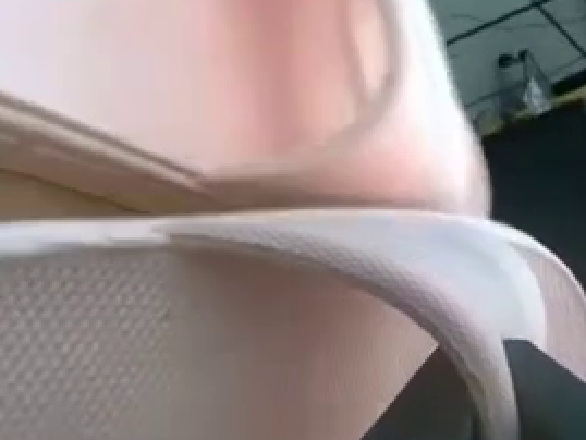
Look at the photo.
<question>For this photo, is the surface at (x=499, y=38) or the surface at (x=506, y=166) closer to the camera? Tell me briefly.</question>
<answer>Looks like the surface at (x=506, y=166).</answer>
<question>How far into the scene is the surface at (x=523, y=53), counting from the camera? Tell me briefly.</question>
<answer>I'd say 3.10 meters.</answer>
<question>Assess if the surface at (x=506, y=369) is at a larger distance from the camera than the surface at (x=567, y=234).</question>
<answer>no</answer>
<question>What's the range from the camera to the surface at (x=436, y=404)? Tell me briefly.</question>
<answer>0.08 meters or so.</answer>
